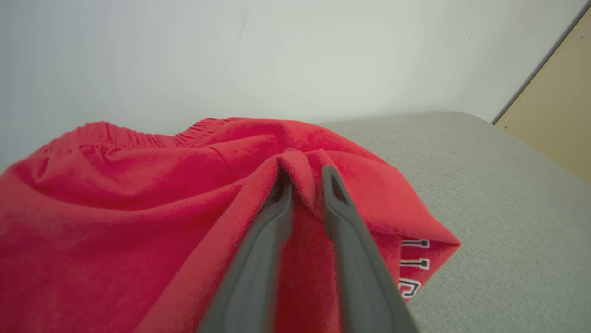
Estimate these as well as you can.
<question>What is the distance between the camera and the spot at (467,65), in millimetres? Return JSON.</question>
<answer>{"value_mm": 558}</answer>
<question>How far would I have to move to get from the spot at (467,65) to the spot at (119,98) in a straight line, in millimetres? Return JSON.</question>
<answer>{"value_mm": 727}</answer>
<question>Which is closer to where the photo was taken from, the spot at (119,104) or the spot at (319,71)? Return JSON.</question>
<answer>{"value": "spot at (119,104)"}</answer>
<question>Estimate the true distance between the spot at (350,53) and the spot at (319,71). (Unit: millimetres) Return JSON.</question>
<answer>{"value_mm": 63}</answer>
